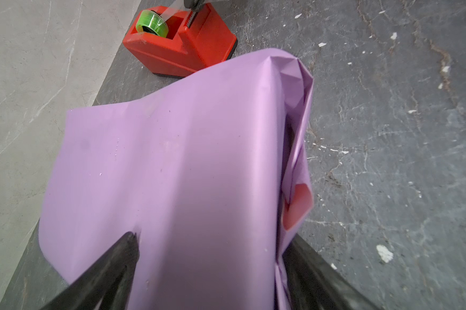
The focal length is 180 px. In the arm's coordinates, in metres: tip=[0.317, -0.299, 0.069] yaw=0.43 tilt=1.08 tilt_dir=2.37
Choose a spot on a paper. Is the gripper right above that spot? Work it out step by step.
Paper: at (190, 156)
Going straight down, the gripper lands at: (208, 246)
Offset right in the picture: about 0.005 m (as if seen from straight overhead; perspective puts the point's pixel left of the landing spot)
Offset up in the picture: about 0.039 m
Picture right, in the arm's axes = (cos(yaw), sin(yaw)) = (cos(0.43), sin(0.43)) = (0.909, 0.417)
Picture up, in the arm's axes = (-sin(yaw), cos(yaw)) = (-0.417, 0.909)
Move = offset right * picture right + offset up * picture up = 0.005 * (0.909, 0.417) + 0.039 * (-0.417, 0.909) = (-0.012, 0.038) m
Goal = tip + move = (0.317, -0.299) + (-0.012, 0.038) = (0.305, -0.261) m
Distance to move = sqrt((-0.012)^2 + 0.038^2) = 0.040 m
Lined up (within 0.02 m)? 0.040 >= 0.02, so no
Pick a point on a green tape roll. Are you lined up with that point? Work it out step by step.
Green tape roll: at (151, 24)
Going straight down, the gripper lands at: (208, 246)
Offset right in the picture: about -0.072 m
Offset up in the picture: about 0.229 m
Picture right, in the arm's axes = (cos(yaw), sin(yaw)) = (cos(0.43), sin(0.43)) = (0.909, 0.417)
Picture up, in the arm's axes = (-sin(yaw), cos(yaw)) = (-0.417, 0.909)
Move = offset right * picture right + offset up * picture up = -0.072 * (0.909, 0.417) + 0.229 * (-0.417, 0.909) = (-0.161, 0.178) m
Goal = tip + move = (0.317, -0.299) + (-0.161, 0.178) = (0.156, -0.121) m
Distance to move = sqrt((-0.161)^2 + 0.178^2) = 0.240 m
Lined up (within 0.02 m)? 0.240 >= 0.02, so no
